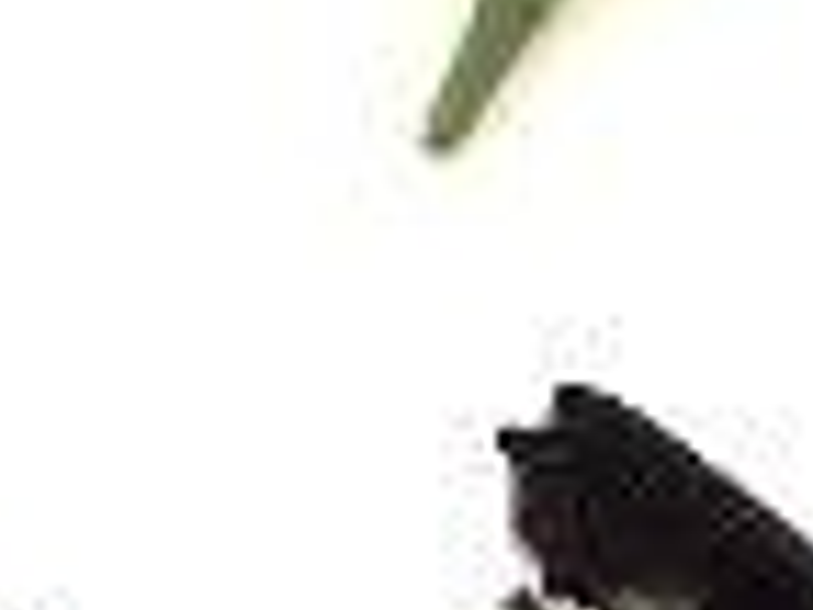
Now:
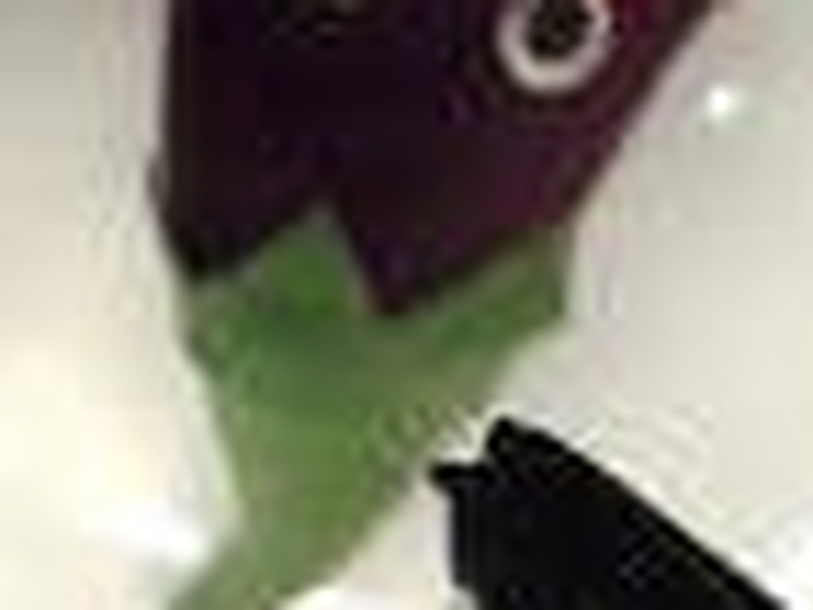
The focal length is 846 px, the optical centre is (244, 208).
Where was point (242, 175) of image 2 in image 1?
moved
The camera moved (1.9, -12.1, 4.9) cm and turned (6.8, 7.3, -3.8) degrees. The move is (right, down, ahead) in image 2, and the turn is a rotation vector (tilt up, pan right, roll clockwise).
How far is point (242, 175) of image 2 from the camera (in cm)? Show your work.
Same point in image 1: it moved, so can't triangulate
Depth: about 10.7 cm
